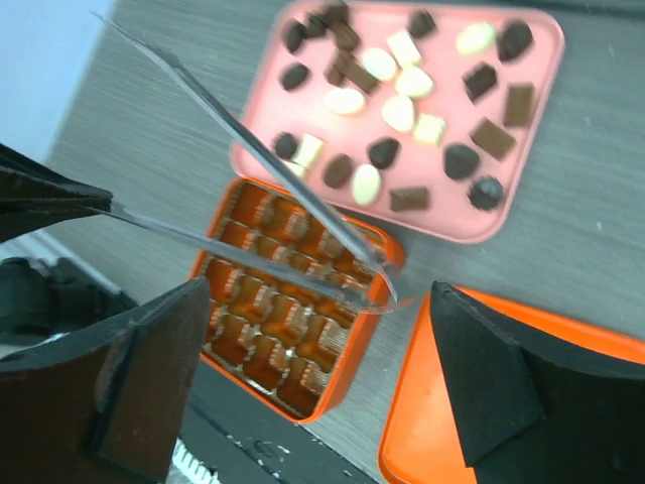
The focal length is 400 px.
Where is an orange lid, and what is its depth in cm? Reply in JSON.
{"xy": [419, 453], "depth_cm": 34.8}
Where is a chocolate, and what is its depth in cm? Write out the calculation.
Position in the image: (489, 136)
Edge pixels: (477, 128), (508, 151)
Size in pixels = √((508 - 477)² + (151 - 128)²) = 39 px
Real size ≈ 3.5 cm
Distance from the camera = focal length × real size / size in pixels = 400 × 3.5 / 39 = 35.9 cm
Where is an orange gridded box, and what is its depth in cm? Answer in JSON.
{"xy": [287, 343], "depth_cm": 40.5}
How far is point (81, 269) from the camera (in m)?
0.550
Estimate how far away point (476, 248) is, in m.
0.354
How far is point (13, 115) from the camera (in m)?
0.629
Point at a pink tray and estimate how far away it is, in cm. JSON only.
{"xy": [298, 111], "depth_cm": 44.7}
